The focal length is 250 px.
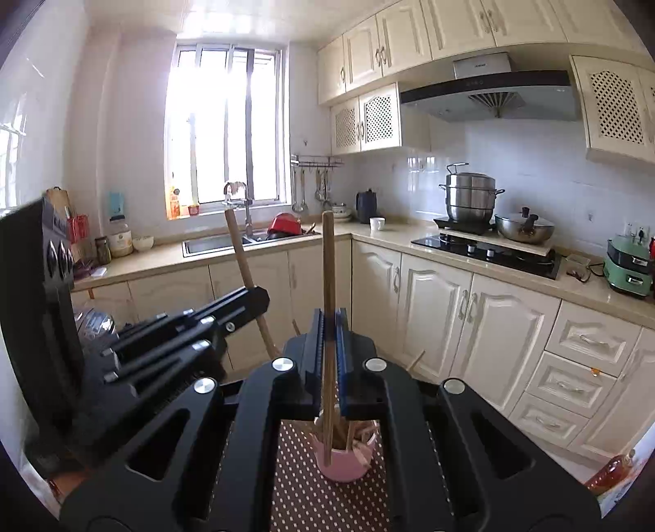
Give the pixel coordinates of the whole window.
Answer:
(224, 123)

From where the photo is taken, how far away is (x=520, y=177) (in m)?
1.08

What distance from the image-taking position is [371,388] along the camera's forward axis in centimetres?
6.8

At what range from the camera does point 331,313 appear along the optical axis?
116mm

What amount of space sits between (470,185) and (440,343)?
2.580 feet

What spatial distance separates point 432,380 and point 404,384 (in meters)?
1.38

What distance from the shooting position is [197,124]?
143.7 cm

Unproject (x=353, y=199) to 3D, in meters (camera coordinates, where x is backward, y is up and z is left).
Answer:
(-2.178, 0.477, -0.231)

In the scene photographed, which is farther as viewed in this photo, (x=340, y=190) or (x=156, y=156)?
(x=340, y=190)

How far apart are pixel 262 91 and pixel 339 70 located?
2.079ft

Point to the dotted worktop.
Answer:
[302,487]

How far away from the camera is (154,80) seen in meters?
1.08

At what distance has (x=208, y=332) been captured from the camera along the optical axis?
113mm

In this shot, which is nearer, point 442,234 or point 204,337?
point 204,337

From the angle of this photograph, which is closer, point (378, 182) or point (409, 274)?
point (409, 274)

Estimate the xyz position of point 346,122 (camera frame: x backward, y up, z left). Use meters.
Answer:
(-1.801, 1.033, -0.146)

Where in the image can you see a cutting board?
(57, 201)

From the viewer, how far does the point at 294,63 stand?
64.02 inches

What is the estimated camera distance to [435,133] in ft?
4.91

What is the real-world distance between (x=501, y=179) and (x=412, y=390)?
1577 millimetres
